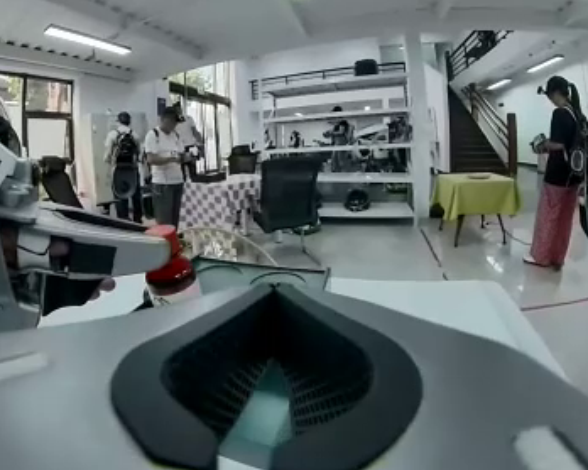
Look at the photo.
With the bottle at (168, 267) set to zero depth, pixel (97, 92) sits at 11.0 feet.
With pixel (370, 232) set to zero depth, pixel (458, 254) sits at -2.6 feet.
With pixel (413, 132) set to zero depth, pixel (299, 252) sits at -1.5 feet.
